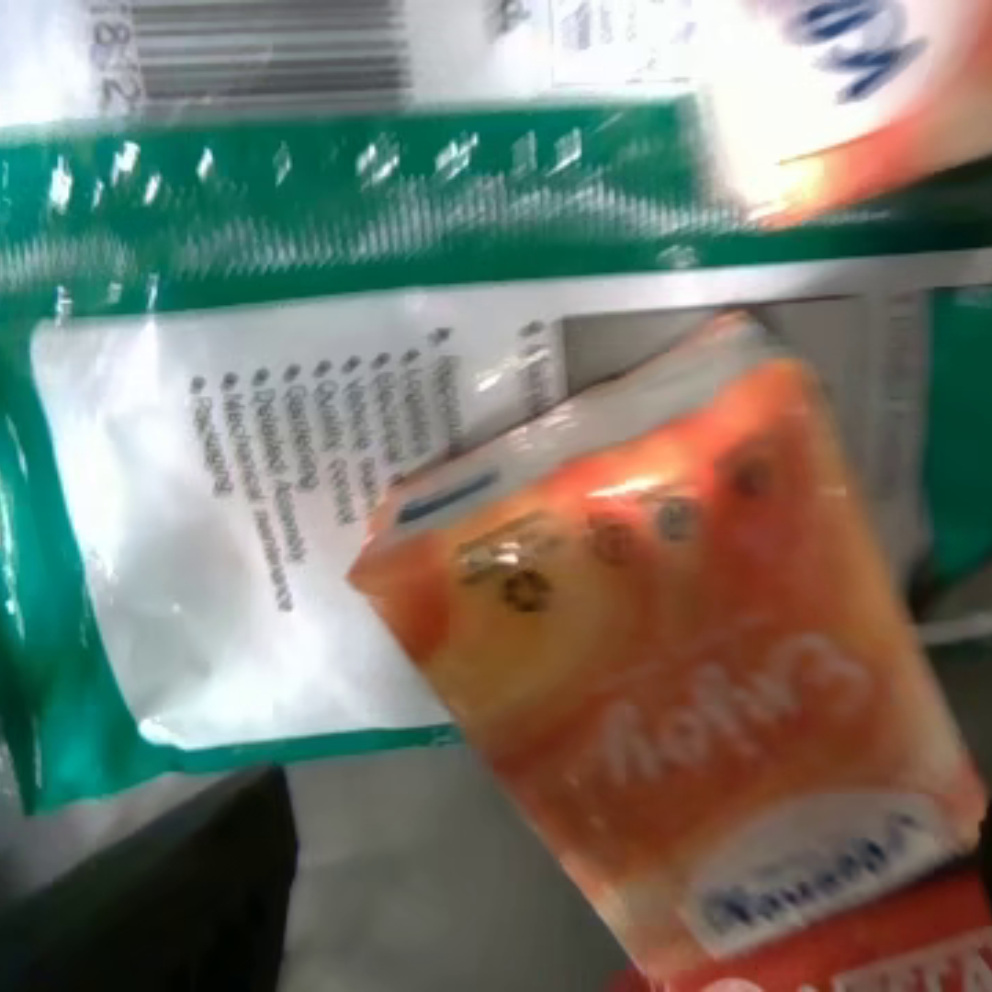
Are the gripper and the packet at (621, 577) aligned to within 0.4 in?
no

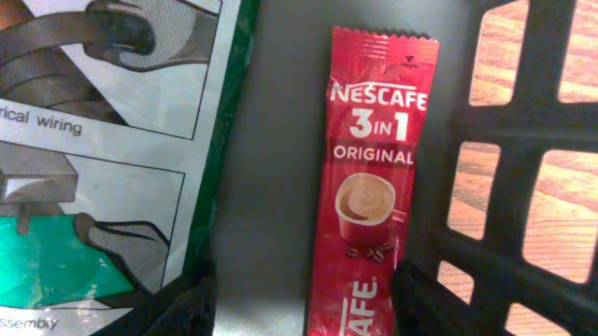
Are the gripper and the red packet at (383, 64) aligned to within 2 in?
no

